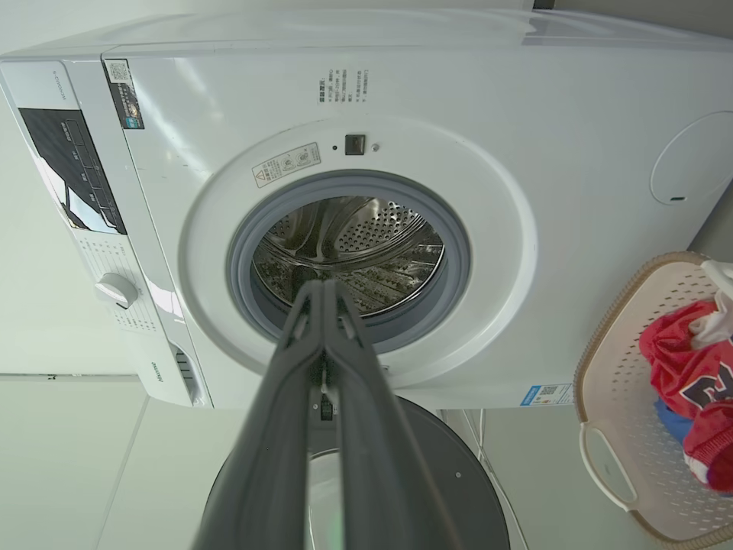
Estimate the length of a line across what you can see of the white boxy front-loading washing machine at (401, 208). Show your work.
Real span ≈ 81.7 cm
Opposite edges: (59, 208), (711, 208)
Apparent span = 711 - 59 = 652 px
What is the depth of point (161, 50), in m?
0.35
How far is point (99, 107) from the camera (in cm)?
37.8
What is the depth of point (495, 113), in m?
0.38
